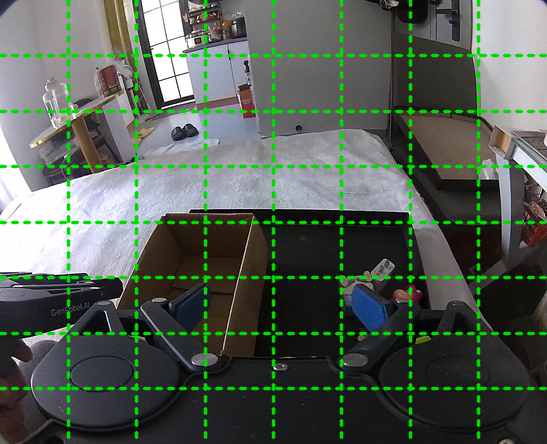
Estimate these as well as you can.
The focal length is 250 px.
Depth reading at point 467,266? Close to 23.4 inches.
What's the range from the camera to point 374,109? Somewhere near 59.6 inches.
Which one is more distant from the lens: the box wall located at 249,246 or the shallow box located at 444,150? The shallow box, by depth.
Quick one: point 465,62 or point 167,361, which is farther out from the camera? That would be point 465,62.
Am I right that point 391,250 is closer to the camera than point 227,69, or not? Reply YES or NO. YES
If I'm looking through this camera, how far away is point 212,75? Roughly 89.7 inches.
